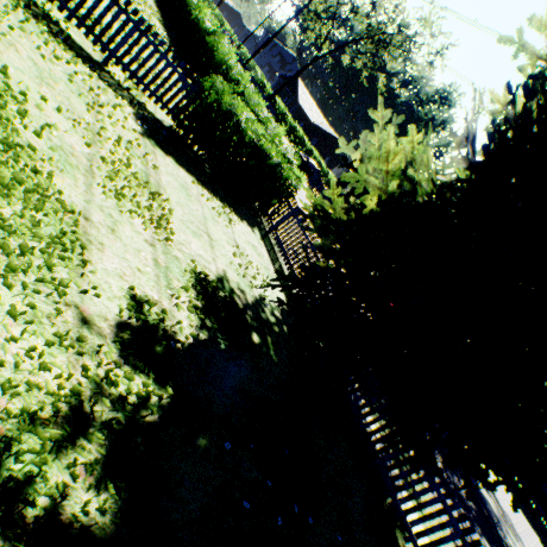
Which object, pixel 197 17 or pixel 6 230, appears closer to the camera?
pixel 6 230

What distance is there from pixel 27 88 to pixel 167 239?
9.14 ft

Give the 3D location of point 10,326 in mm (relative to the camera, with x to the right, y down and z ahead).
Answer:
(-2154, 436, 3036)

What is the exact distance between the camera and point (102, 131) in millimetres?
6705

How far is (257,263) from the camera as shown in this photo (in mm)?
9593

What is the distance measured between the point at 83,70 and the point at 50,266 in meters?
5.75

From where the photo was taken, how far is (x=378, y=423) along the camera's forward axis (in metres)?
9.68

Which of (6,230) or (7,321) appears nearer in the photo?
(7,321)

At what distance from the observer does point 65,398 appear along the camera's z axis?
3036 millimetres

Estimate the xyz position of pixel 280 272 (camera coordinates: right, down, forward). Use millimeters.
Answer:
(83, 4, 5731)

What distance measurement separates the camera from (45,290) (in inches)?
140

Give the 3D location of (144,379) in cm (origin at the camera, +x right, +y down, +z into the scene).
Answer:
(-137, 113, 392)

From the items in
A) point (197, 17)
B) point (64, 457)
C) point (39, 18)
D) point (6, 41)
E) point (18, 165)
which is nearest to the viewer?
point (64, 457)

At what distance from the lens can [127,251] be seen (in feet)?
16.8

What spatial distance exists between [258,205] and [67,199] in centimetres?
870

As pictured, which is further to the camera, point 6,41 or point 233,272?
point 233,272

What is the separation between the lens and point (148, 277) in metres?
5.14

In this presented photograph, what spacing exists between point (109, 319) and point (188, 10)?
77.2 ft

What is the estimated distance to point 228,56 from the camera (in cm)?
1691

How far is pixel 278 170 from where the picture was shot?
37.6 ft

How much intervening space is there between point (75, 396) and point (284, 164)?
973 centimetres

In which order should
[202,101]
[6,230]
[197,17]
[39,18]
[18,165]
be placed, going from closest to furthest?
[6,230]
[18,165]
[39,18]
[202,101]
[197,17]

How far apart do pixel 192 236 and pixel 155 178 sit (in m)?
1.34
